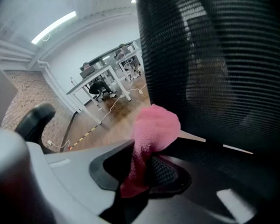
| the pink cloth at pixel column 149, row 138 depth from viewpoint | 89 mm. |
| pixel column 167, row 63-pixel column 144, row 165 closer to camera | Pixel column 167, row 63. |
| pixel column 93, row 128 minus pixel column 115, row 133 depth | 311 mm. |
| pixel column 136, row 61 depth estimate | 2021 mm. |
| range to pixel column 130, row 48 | 1502 mm. |
